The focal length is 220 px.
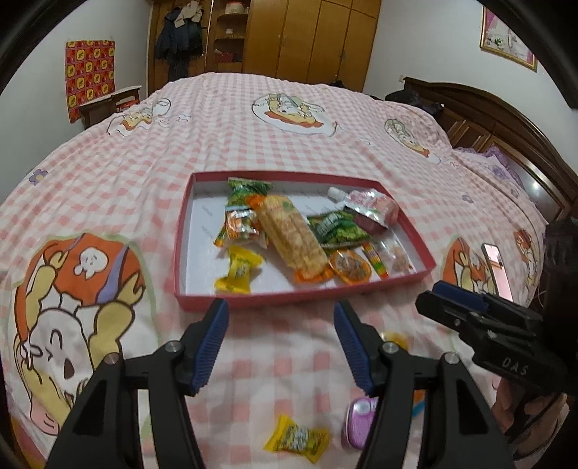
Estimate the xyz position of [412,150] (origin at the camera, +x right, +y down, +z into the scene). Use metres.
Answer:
(0.534, -0.389, 0.712)

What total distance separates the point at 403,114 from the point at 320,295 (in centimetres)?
120.4

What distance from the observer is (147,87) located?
87.49 inches

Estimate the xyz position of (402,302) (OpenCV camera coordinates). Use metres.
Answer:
(0.139, 0.063, 0.218)

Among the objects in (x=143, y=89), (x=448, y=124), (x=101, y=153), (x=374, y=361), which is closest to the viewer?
(x=374, y=361)

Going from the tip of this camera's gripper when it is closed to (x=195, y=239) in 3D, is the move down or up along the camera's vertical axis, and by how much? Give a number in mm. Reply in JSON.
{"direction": "up", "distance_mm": 42}

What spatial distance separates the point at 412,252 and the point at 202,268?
0.842 ft

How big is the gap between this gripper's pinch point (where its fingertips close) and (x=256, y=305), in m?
0.053

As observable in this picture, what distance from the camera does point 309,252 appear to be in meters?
0.210

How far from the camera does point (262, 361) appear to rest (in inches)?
6.42

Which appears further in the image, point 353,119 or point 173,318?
point 353,119

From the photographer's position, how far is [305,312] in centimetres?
19.1

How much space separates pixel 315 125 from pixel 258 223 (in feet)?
1.778

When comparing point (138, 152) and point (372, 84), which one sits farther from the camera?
point (372, 84)

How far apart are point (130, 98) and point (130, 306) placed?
2358 mm

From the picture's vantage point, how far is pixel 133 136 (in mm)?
406

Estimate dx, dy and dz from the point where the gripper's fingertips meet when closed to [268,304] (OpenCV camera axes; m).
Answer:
(-0.009, 0.014, 0.052)

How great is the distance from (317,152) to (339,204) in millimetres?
212

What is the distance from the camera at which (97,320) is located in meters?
0.138

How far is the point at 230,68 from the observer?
6.890 ft

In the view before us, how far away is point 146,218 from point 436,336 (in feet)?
1.156

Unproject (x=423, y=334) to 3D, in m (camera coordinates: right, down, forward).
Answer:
(0.161, 0.098, 0.195)

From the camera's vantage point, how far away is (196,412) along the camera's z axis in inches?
4.94

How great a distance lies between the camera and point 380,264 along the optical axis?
0.768ft

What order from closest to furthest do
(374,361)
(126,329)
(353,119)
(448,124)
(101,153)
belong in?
1. (374,361)
2. (126,329)
3. (101,153)
4. (353,119)
5. (448,124)

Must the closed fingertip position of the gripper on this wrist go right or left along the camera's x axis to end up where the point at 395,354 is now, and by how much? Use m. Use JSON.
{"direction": "right", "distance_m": 0.044}

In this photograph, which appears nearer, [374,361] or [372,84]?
[374,361]
